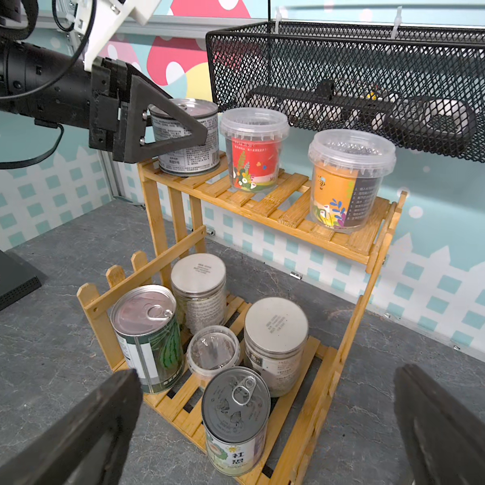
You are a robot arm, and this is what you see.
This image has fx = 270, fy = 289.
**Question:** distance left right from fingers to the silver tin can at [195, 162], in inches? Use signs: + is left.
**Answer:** 3.3

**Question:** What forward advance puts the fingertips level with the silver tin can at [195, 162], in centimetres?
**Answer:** 24.6

